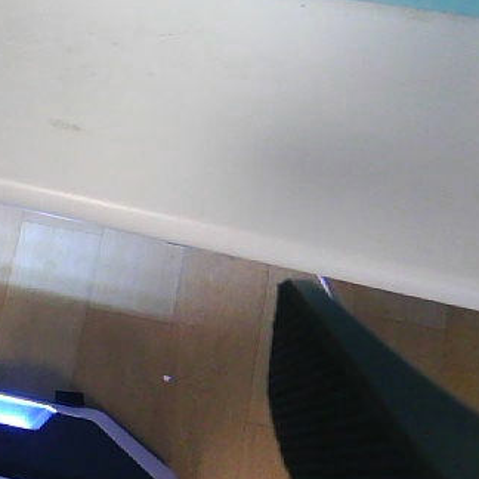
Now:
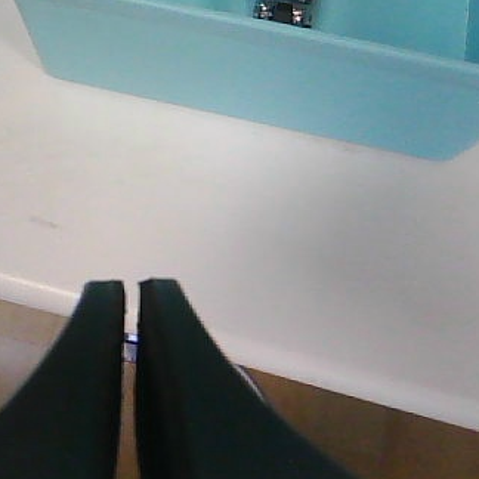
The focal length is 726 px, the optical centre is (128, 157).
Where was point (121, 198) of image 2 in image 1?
[152, 93]
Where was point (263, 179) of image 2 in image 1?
[315, 59]
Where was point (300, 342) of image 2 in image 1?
[362, 242]
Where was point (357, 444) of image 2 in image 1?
[420, 315]
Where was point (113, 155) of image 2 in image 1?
[139, 44]
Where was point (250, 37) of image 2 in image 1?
out of view
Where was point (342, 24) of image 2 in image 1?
out of view
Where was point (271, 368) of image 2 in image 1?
[329, 273]
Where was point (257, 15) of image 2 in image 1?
out of view
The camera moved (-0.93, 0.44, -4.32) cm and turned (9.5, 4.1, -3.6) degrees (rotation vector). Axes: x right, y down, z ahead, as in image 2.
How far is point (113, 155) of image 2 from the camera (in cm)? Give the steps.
Match in image 1: (139, 44)
Lens distortion: small
Without the rotation = (139, 44) rotated by (-9.5, -4.1, 3.6) degrees = (90, 164)
Shift in x = 90 - 113 = -23 px
Pixels from centre = 90 - 128 = -38 px
Depth = (focal length × move right - pixels from centre × move ahead) / shift = (726 × (-0.93) - (-38) × (-4.32)) / (-23) = (-675.18 - 164.16) / (-23) = -839.34 / (-23) = 36.5 cm
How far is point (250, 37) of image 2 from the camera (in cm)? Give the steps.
Match in image 1: out of view, so can't triangulate
Estimated depth ≈ 29.5 cm
